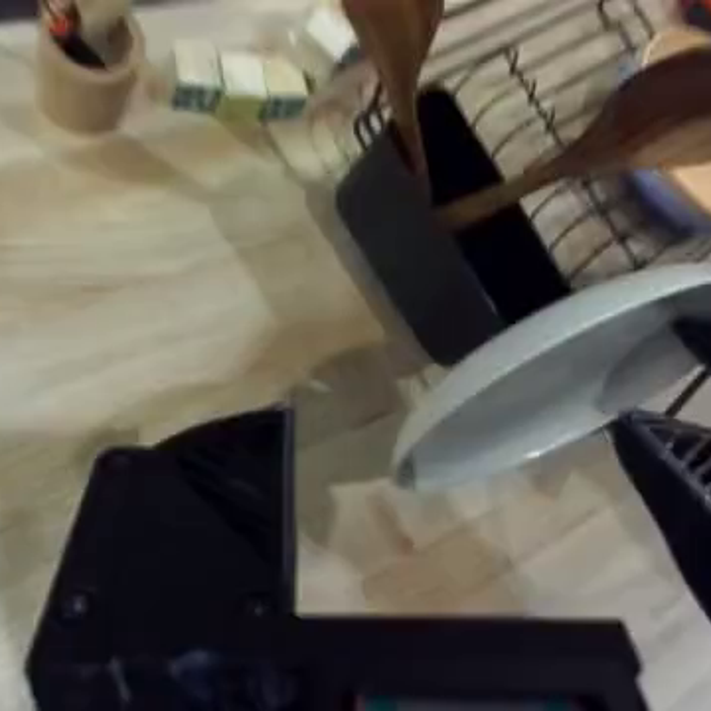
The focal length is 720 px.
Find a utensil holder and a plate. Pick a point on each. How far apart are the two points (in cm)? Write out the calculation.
Utensil holder: pixel (85, 91), depth ≈ 41.3 cm
Plate: pixel (575, 366), depth ≈ 33.3 cm
Difference across the image ≈ 29.6 cm
Depth difference = 41.3 − 33.3 = 8.0 cm
Distance = √(difference across the image² + depth difference²) = √(29.6² + 8.0²) = 30.7 cm
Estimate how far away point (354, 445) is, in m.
0.48
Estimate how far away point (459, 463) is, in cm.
36.7
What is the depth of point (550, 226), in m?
0.59
